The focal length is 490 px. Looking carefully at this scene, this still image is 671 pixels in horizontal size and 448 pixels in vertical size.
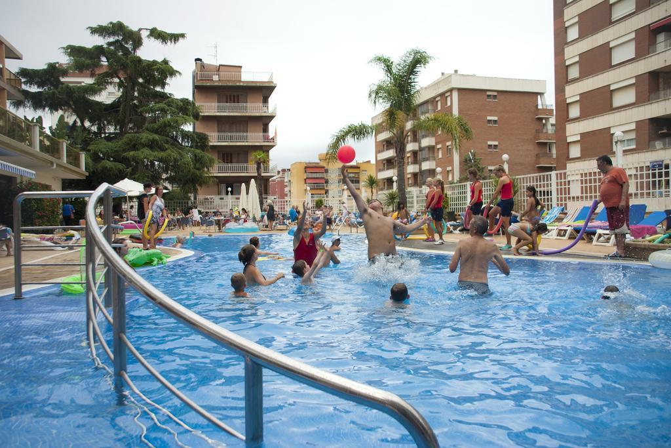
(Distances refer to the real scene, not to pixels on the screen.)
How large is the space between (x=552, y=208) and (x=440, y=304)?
14.0 metres

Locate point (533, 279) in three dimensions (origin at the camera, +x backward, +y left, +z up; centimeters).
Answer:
(-868, -354, -98)

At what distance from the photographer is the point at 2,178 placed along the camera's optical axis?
20.7 metres

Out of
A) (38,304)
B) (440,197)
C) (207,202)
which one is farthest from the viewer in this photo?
(207,202)

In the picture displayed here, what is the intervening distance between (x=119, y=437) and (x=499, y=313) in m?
4.84

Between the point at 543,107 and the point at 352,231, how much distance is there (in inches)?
1455

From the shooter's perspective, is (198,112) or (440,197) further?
(198,112)

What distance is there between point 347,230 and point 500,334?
2448 cm

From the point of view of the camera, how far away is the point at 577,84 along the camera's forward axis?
33.2 metres

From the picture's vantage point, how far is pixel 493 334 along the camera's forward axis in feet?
17.3

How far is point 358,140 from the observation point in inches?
925

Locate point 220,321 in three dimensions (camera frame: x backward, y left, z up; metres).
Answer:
(-6.01, 1.42, -1.21)

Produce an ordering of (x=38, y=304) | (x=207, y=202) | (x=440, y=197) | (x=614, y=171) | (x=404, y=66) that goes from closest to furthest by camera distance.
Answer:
(x=38, y=304) → (x=614, y=171) → (x=440, y=197) → (x=404, y=66) → (x=207, y=202)

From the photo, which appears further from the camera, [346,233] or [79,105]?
[79,105]

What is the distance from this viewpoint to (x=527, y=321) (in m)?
5.80

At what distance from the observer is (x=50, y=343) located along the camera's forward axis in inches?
173

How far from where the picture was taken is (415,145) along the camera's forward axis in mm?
57781

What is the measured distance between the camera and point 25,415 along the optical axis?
9.66 ft

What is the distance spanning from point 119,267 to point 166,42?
40547 millimetres

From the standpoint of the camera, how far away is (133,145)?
35969 mm

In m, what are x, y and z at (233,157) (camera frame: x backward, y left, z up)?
(-51.59, 10.81, 7.02)

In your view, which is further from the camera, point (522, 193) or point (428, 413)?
point (522, 193)

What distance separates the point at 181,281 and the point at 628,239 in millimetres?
11450
